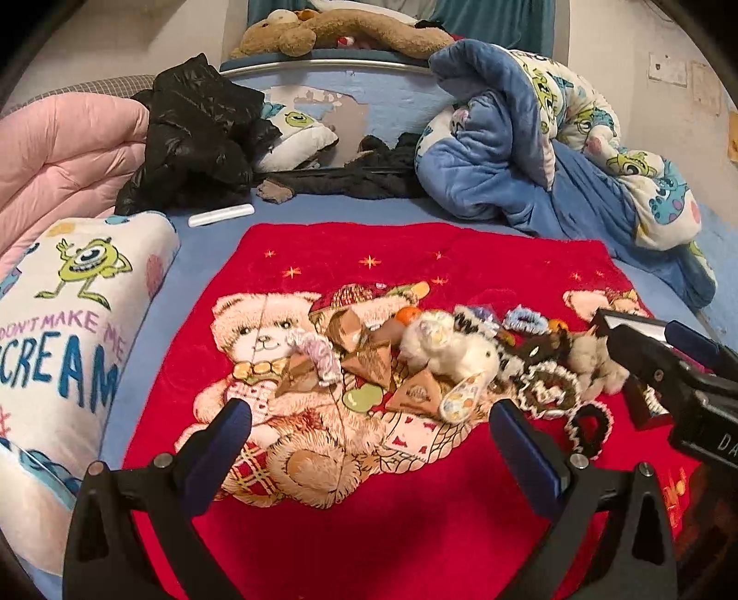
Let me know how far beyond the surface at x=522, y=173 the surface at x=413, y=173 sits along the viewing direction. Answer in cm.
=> 14.6 cm
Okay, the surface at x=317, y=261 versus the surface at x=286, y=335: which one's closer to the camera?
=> the surface at x=286, y=335
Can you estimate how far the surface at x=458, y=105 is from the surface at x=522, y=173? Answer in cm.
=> 27.9 cm
